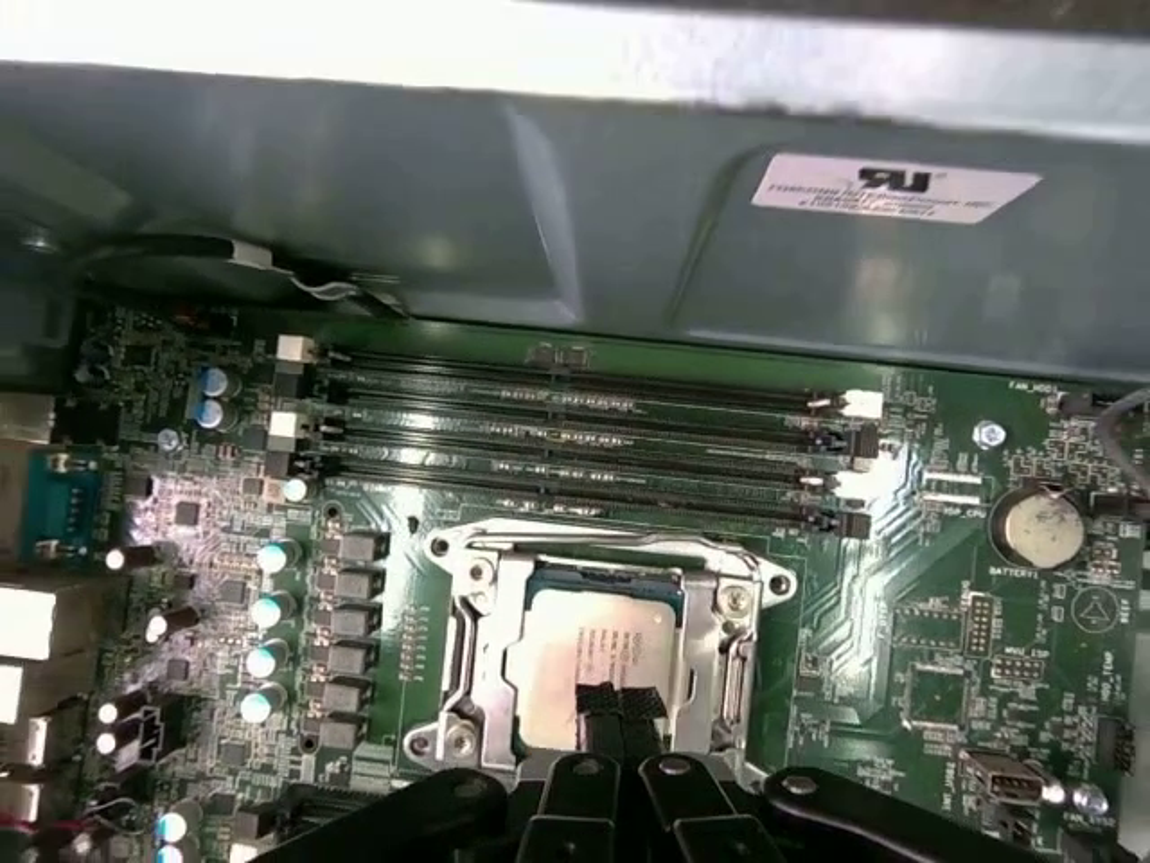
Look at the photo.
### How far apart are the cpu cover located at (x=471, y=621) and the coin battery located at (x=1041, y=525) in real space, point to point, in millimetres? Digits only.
153

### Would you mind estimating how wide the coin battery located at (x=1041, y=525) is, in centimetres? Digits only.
2.4

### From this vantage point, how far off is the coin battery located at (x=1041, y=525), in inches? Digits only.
7.3

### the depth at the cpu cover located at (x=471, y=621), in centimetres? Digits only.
19.3

